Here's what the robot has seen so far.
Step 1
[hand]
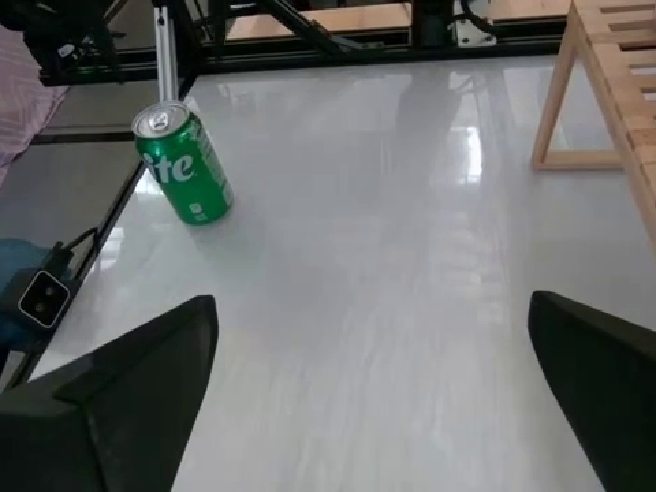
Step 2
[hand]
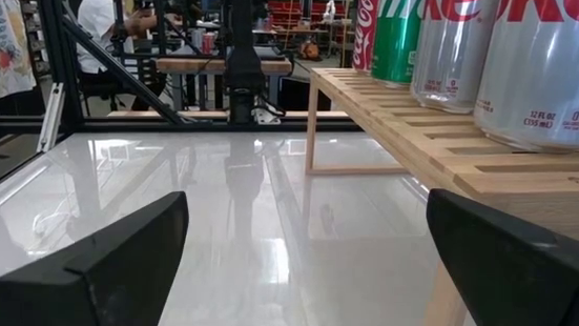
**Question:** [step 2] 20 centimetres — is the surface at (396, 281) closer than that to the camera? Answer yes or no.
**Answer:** no

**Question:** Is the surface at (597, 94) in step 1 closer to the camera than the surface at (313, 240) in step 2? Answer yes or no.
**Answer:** yes

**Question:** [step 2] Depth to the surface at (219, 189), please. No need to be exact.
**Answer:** approximately 52 centimetres

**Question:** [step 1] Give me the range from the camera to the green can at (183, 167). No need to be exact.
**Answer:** approximately 42 centimetres

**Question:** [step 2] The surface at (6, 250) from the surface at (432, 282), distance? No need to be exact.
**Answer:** approximately 45 centimetres

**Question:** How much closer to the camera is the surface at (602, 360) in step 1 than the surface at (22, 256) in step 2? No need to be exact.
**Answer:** 27 centimetres

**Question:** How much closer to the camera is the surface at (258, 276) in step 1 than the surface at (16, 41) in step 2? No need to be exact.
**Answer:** 222 centimetres

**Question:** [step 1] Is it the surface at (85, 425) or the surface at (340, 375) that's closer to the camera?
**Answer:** the surface at (85, 425)

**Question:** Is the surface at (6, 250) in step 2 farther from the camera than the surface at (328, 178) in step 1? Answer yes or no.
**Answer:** no

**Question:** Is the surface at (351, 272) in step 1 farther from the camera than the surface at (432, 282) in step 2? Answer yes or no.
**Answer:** yes

